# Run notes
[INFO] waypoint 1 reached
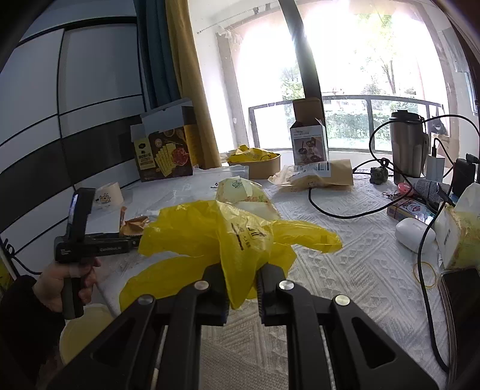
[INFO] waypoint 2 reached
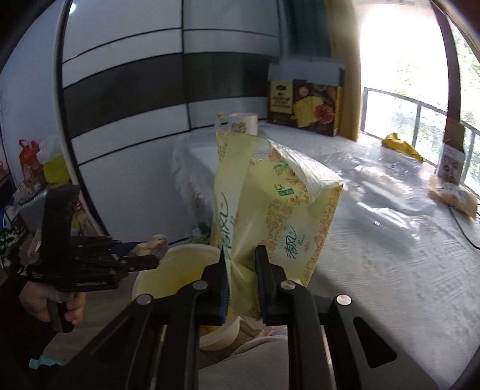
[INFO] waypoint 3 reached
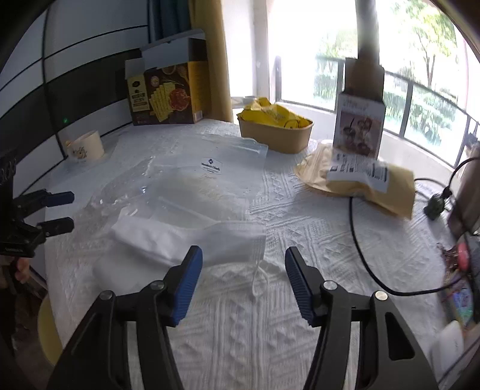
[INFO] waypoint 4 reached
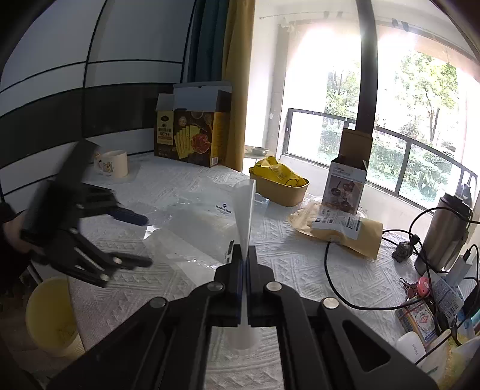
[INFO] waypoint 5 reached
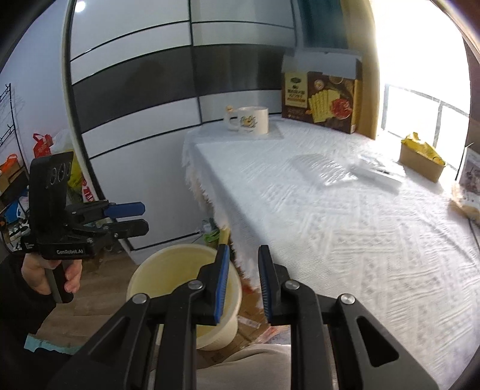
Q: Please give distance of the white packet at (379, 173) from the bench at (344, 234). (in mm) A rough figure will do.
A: 200
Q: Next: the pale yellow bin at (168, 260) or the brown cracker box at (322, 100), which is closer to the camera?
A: pale yellow bin
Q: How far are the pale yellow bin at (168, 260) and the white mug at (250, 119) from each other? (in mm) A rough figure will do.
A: 444
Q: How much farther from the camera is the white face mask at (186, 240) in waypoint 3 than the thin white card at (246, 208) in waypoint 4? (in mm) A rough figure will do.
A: 51
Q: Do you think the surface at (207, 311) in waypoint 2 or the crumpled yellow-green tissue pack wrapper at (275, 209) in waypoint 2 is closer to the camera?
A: surface at (207, 311) in waypoint 2
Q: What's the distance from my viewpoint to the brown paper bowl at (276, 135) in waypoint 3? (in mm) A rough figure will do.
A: 345
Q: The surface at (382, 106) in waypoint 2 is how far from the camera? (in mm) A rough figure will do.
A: 1560
